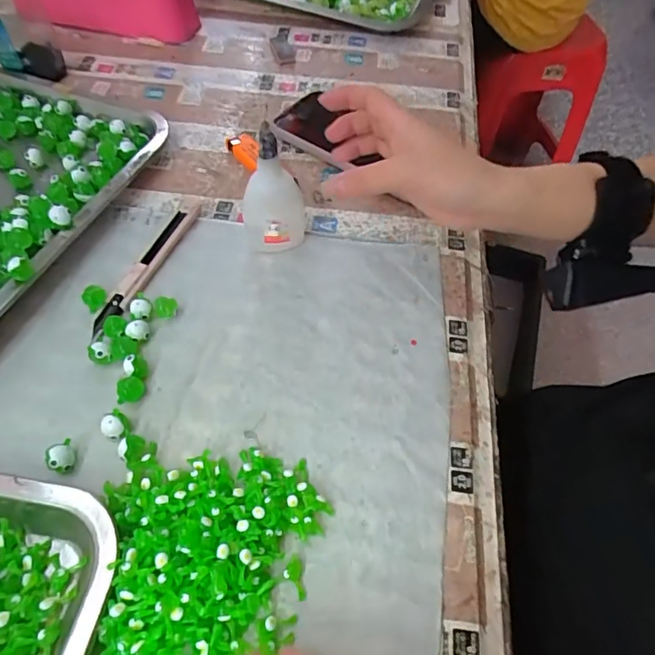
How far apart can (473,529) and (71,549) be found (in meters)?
0.215

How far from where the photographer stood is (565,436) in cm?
36.7

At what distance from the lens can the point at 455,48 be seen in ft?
1.941

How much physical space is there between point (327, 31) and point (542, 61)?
879 millimetres

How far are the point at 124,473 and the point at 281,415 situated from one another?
0.095 meters

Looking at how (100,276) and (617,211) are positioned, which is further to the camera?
(100,276)

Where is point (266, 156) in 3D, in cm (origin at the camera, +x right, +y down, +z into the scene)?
(-4.0, -11.2, 33.8)

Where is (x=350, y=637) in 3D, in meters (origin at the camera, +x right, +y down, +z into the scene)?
(0.012, 0.152, 0.252)

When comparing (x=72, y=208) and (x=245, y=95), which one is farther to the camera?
(x=245, y=95)

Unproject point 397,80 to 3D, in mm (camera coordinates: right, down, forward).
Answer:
(75, -261, 544)

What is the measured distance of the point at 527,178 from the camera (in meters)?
0.320

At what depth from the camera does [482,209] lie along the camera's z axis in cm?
32.5

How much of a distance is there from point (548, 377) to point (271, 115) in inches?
40.92

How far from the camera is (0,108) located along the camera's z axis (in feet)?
1.558

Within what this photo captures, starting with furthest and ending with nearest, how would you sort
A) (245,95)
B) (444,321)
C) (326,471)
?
(245,95) → (444,321) → (326,471)

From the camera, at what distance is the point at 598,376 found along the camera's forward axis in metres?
1.252

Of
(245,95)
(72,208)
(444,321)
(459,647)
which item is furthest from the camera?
(245,95)

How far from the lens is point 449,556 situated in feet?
0.899

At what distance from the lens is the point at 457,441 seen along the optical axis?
0.312 meters

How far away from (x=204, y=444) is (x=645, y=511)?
25.3 centimetres

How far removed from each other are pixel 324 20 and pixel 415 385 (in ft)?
1.543

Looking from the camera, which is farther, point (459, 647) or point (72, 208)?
point (72, 208)

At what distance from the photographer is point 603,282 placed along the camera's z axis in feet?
1.119
